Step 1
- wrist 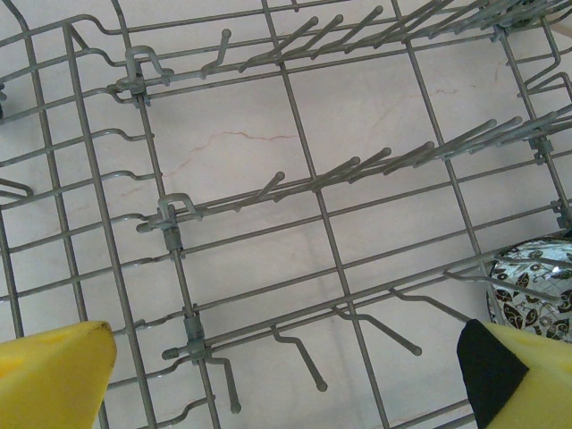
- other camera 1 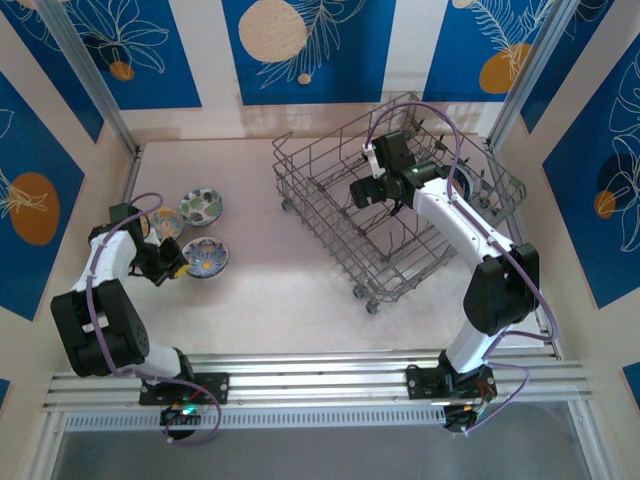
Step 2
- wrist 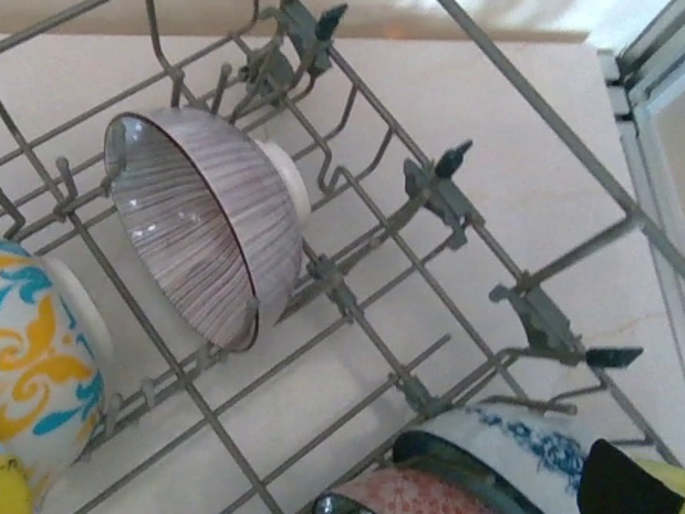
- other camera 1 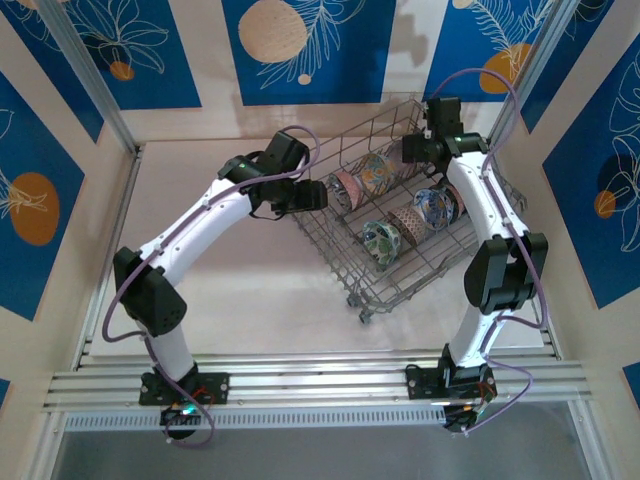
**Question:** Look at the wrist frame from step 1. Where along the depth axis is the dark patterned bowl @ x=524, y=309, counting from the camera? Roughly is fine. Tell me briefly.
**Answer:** Approximately 272 millimetres.

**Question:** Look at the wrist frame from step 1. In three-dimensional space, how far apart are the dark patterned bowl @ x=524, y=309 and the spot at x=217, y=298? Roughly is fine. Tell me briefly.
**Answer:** Looks like 239 millimetres.

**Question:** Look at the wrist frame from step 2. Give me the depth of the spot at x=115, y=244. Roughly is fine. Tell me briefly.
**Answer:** 316 millimetres, roughly.

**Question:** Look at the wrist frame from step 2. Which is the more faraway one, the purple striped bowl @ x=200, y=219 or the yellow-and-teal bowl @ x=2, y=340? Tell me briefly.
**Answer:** The purple striped bowl lies farther out.

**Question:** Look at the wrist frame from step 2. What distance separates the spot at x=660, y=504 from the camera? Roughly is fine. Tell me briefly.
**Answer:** The spot at x=660, y=504 sits about 79 millimetres away.

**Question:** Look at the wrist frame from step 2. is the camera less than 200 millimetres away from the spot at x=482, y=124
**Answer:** No

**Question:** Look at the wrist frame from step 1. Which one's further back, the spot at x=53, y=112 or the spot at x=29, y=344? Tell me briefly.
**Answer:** That would be the spot at x=53, y=112.

